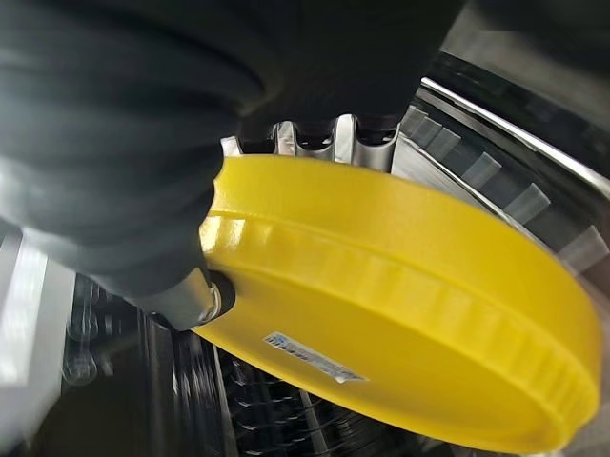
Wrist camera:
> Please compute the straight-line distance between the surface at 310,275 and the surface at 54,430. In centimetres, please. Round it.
22cm.
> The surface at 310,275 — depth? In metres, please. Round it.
0.09m.
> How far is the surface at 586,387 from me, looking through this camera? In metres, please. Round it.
0.10m.
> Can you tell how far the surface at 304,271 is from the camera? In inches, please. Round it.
4in.
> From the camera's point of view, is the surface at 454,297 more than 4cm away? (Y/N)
Y.
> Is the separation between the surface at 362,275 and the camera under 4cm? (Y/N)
N.
